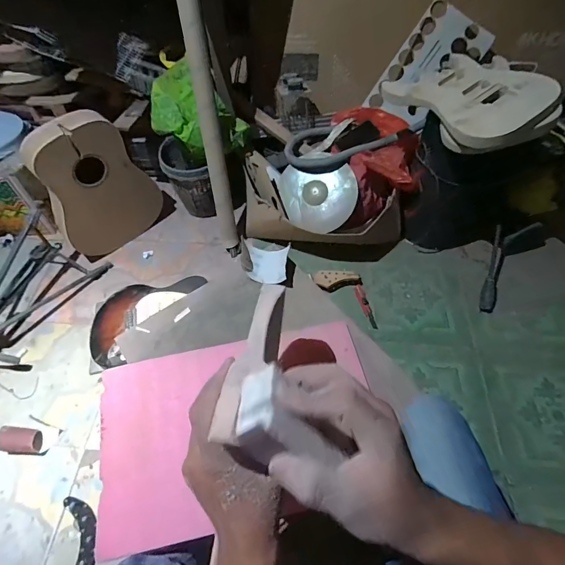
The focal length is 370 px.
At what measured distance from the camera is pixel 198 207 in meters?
1.49

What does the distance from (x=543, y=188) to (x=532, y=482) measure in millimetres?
902

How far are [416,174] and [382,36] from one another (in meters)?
0.73

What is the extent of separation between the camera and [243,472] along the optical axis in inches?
11.56

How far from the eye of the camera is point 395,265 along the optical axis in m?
1.42

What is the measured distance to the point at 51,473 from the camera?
1.05 metres

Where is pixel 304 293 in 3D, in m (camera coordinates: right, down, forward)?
(0.052, 0.026, 0.861)

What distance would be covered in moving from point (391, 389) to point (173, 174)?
1084mm

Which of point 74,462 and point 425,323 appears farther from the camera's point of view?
point 425,323

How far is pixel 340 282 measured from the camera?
1331 millimetres

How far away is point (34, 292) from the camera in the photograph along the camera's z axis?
1364 mm

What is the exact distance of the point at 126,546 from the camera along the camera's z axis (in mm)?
632

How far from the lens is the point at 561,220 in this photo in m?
1.31

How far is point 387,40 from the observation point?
1575mm

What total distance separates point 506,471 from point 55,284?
1.62m

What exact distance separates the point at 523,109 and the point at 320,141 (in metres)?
0.66

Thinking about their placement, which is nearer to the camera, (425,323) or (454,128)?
(454,128)

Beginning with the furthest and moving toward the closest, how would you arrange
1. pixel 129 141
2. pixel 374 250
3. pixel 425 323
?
pixel 129 141, pixel 374 250, pixel 425 323

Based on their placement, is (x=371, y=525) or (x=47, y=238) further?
(x=47, y=238)

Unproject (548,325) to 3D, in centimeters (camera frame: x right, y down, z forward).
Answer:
(92.5, 15.0, 127.6)

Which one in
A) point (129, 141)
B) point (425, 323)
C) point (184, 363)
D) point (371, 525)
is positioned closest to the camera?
point (371, 525)

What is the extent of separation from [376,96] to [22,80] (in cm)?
133.4

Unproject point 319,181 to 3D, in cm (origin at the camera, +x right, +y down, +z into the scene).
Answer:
(13.0, -35.5, 129.8)
